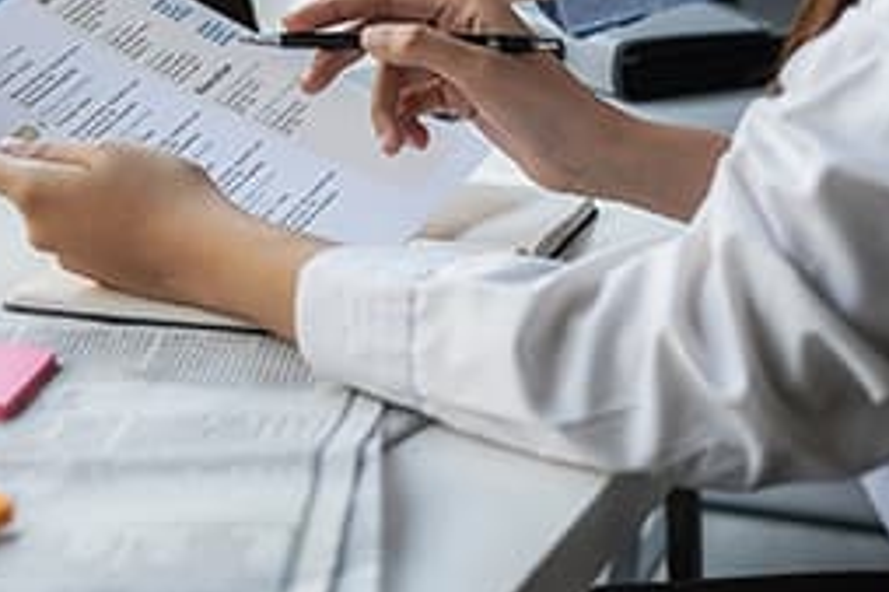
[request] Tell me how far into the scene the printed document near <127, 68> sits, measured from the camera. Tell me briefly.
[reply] Depth: 1.37 m.
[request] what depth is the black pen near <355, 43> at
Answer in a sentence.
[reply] I'd say 1.31 m.
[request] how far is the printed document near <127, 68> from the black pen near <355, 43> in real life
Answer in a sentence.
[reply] They're about 0.11 m apart.
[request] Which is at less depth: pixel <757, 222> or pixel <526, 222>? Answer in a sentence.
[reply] Pixel <757, 222> is in front.
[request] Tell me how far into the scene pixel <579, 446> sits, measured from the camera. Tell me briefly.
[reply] Looks like 1.13 m.
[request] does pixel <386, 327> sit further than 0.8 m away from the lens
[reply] Yes
